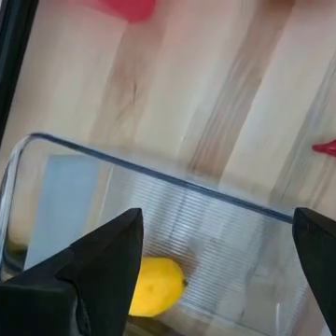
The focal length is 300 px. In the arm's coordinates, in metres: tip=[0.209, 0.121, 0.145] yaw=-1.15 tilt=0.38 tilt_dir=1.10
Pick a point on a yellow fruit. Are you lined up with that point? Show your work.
Yellow fruit: pixel (155, 286)
Spot straight below the gripper: (246, 183)
Error right in the picture ≈ -0.069 m
Error up in the picture ≈ -0.081 m
Picture right, in the arm's axes = (cos(yaw), sin(yaw)) = (cos(-1.15), sin(-1.15)) = (0.408, -0.913)
Picture up, in the arm's axes = (-sin(yaw), cos(yaw)) = (0.913, 0.408)
Move = error right × picture right + error up × picture up = -0.069 × (0.408, -0.913) + (-0.081) × (0.913, 0.408) = (-0.102, 0.030) m
Target = tip + move = (0.209, 0.121) + (-0.102, 0.030) = (0.107, 0.151) m
Length of the move = √((-0.102)² + 0.030²) = 0.106 m
Lined up (within 0.02 m)? 0.106 ≥ 0.02, so no
